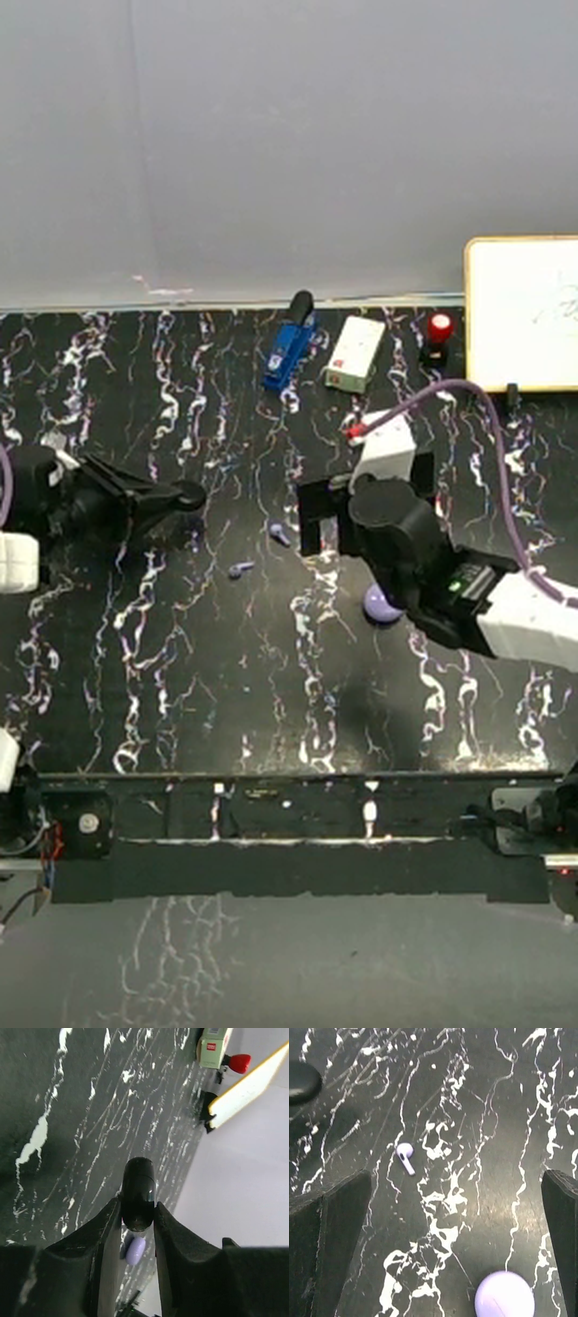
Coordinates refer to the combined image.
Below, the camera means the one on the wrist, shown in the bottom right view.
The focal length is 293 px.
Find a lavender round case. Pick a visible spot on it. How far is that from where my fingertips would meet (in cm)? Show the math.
Where the fingertips would meet: pixel (455, 1175), depth ≈ 14.9 cm
Lavender round case: pixel (505, 1296), depth ≈ 23.7 cm
Forward = object depth - fingertip depth = 23.7 - 14.9 = 8.8 cm
Right of the fingertips ≈ 3.5 cm
Down from the fingertips ≈ 11.0 cm
Distance = √(forward² + right² + down²) = √(8.8² + 3.5² + 11.0²) = 14.5 cm
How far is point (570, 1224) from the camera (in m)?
0.110
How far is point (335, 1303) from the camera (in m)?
0.109
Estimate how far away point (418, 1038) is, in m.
0.348
